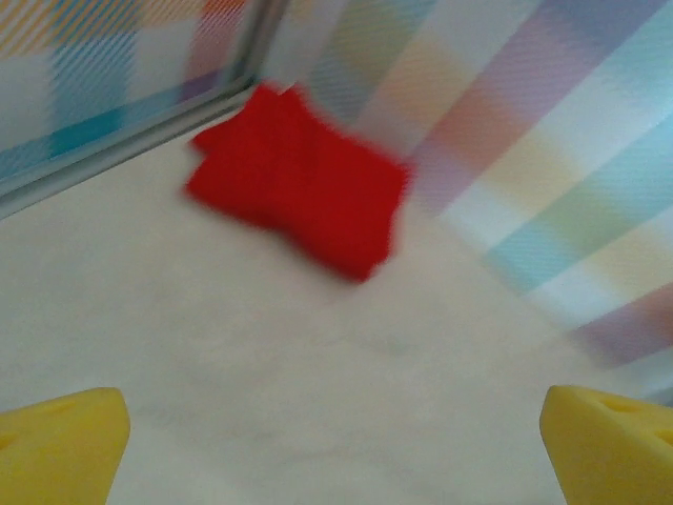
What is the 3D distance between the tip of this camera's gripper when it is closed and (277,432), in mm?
233

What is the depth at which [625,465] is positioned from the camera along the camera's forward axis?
2.70 inches

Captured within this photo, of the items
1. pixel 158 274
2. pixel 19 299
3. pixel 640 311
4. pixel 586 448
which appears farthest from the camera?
pixel 640 311

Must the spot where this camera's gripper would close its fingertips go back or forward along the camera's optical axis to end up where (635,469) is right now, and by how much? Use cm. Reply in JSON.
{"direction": "back", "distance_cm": 2.6}

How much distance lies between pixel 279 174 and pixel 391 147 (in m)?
0.22

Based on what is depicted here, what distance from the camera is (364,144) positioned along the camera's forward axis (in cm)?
54.0

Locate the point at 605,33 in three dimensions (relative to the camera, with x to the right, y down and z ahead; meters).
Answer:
(0.274, -0.220, 0.408)

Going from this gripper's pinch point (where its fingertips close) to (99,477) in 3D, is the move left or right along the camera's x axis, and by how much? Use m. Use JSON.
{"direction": "left", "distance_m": 0.048}

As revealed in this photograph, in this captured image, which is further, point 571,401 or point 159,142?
point 159,142

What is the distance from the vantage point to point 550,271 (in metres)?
0.57

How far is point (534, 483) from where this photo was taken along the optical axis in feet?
1.28

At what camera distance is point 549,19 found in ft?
1.38

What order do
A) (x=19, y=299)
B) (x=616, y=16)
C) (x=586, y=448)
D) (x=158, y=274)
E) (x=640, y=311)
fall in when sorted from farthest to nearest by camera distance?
(x=640, y=311)
(x=616, y=16)
(x=158, y=274)
(x=19, y=299)
(x=586, y=448)

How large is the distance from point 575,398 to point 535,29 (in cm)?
46.8

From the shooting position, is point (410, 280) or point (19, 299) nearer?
point (19, 299)

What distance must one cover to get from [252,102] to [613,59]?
1.259 feet

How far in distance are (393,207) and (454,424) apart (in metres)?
0.24

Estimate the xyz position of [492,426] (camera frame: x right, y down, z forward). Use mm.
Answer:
(160, 170, 405)

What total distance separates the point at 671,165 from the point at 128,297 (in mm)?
555

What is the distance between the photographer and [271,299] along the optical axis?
0.36 m

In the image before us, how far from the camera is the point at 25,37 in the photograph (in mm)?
288

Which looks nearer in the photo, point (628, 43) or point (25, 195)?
point (25, 195)

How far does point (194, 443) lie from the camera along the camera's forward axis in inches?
10.68

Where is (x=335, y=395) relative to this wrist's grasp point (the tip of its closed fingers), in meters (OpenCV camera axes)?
(0.004, 0.082, 0.248)

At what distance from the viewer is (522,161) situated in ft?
1.67

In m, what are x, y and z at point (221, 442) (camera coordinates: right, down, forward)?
(-0.074, 0.128, 0.280)

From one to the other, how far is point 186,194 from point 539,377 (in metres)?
0.44
